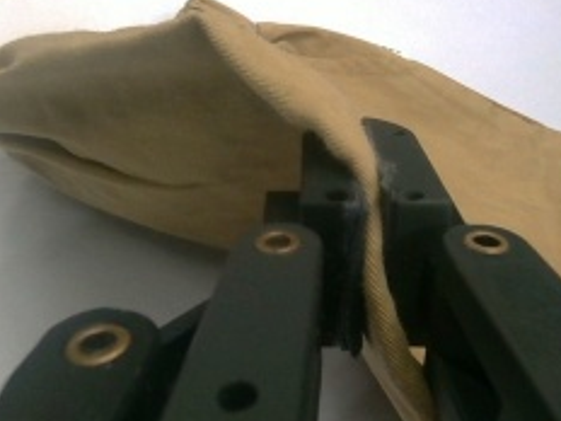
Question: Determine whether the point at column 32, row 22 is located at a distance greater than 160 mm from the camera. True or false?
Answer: true

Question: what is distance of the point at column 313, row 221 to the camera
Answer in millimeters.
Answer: 90 mm

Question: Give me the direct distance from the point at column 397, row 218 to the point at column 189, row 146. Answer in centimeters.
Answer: 7.2 cm

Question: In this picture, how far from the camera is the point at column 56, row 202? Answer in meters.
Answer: 0.206 m

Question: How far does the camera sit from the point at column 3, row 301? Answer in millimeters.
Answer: 179 mm

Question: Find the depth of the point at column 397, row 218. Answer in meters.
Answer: 0.089 m

